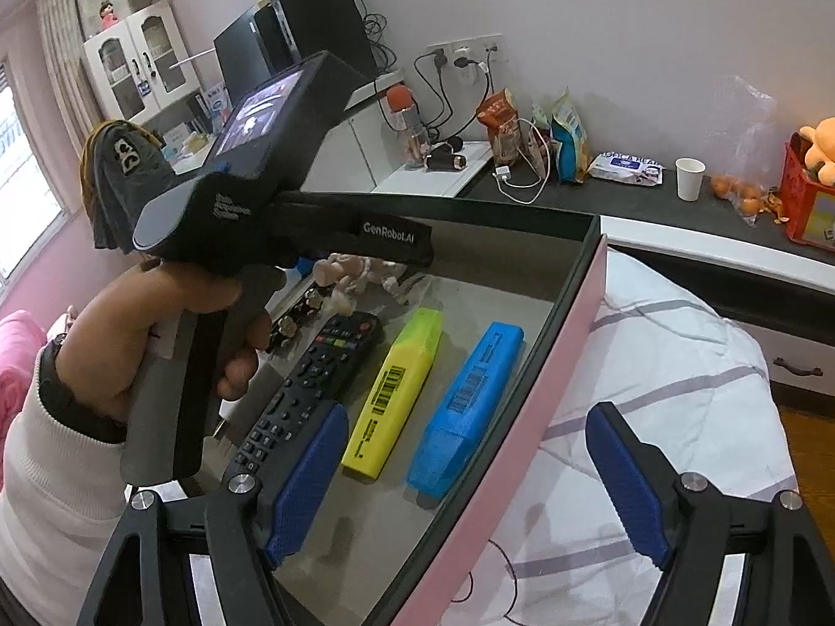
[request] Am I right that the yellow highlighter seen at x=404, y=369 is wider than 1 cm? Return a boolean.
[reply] True
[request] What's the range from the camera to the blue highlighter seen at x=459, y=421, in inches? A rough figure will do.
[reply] 7 in
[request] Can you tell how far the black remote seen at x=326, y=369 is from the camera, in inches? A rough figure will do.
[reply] 8 in
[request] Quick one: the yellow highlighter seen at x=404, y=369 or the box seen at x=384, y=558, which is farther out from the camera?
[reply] The yellow highlighter
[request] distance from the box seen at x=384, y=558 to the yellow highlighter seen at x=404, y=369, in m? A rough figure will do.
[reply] 0.10 m
